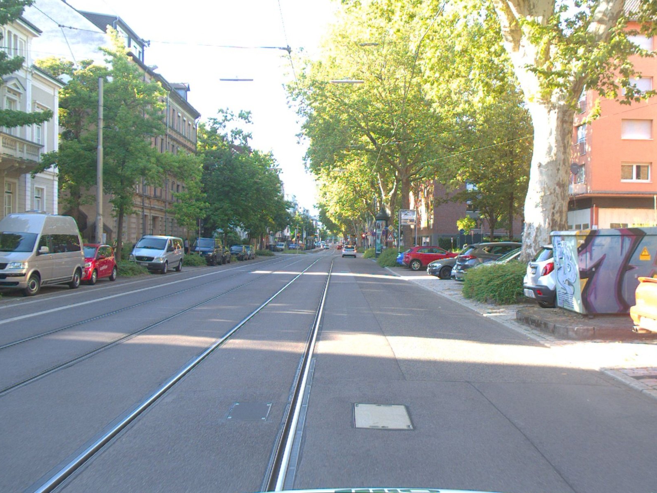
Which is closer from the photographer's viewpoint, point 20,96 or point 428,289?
point 428,289

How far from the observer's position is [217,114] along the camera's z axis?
205ft

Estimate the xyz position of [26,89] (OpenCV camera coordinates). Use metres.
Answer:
(-15.08, -7.45, 33.61)

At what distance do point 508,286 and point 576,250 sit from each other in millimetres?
5183

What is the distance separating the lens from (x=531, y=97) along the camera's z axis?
19.0 m

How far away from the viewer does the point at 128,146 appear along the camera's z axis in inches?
1230

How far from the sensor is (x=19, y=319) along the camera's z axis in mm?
13563

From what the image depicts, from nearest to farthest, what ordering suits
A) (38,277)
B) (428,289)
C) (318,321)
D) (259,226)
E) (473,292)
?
(318,321)
(473,292)
(38,277)
(428,289)
(259,226)

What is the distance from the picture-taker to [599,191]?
4472cm

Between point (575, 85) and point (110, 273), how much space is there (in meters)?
19.1

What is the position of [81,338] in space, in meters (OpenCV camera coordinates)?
(-3.93, 1.39, 10.72)

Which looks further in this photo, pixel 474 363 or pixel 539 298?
pixel 539 298

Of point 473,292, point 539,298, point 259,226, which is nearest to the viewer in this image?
point 539,298

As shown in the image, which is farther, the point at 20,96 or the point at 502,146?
the point at 502,146

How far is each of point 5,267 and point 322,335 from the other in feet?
40.8

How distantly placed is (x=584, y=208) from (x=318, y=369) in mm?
42185

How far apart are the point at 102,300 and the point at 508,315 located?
410 inches

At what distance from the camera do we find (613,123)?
44.7 metres

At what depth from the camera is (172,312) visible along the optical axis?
14.8 meters

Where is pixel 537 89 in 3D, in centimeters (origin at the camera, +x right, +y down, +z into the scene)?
(595, -425, 1866)

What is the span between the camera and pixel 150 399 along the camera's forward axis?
21.8 ft

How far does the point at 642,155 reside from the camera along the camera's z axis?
4481cm

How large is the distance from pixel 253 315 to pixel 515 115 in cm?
3630
